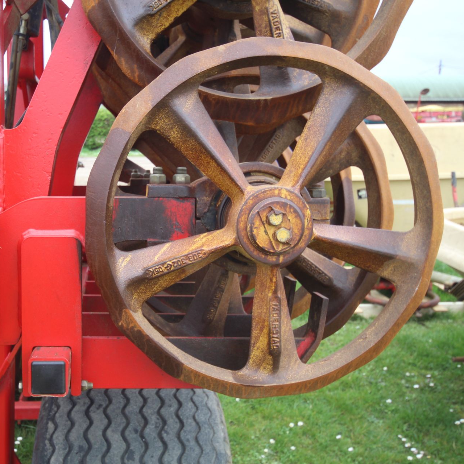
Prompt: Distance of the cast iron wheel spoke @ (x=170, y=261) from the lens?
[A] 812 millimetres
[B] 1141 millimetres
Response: [B]

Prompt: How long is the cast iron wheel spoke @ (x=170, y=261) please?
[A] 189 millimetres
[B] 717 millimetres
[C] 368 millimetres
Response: [A]

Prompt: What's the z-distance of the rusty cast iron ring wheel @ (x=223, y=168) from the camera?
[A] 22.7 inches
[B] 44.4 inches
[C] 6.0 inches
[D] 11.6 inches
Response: [B]

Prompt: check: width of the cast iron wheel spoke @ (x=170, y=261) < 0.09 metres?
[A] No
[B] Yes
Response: [B]

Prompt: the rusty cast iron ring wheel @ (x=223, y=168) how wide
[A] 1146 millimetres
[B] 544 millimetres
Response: [B]

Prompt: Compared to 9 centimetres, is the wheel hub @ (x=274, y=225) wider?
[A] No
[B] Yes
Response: [B]

